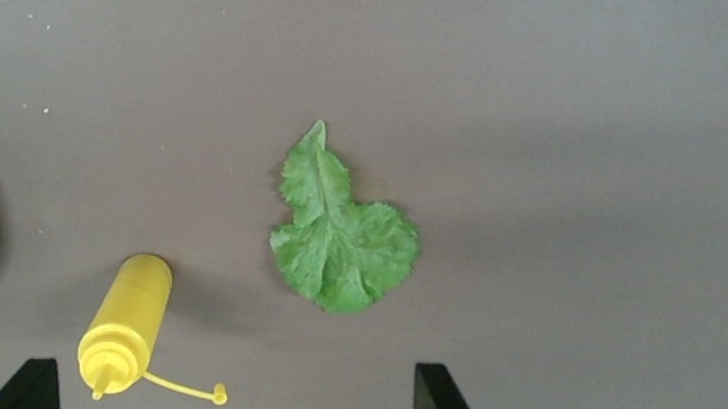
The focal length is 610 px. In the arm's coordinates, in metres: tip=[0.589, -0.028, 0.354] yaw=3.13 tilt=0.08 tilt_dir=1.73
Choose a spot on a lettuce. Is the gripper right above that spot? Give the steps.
Lettuce: pixel (338, 239)
Spot straight below the gripper: (259, 147)
Offset right in the picture ≈ 0.067 m
Offset up in the picture ≈ -0.081 m
Picture right, in the arm's axes = (cos(yaw), sin(yaw)) = (cos(3.13), sin(3.13)) = (-1.000, 0.012)
Picture up, in the arm's axes = (-sin(yaw), cos(yaw)) = (-0.012, -1.000)
Move = offset right * picture right + offset up * picture up = 0.067 * (-1.000, 0.012) + (-0.081) * (-0.012, -1.000) = (-0.066, 0.082) m
New position = tip + move = (0.589, -0.028) + (-0.066, 0.082) = (0.523, 0.054) m
Distance to move = sqrt((-0.066)^2 + 0.082^2) = 0.105 m
Lined up (within 0.02 m)? 0.105 >= 0.02, so no
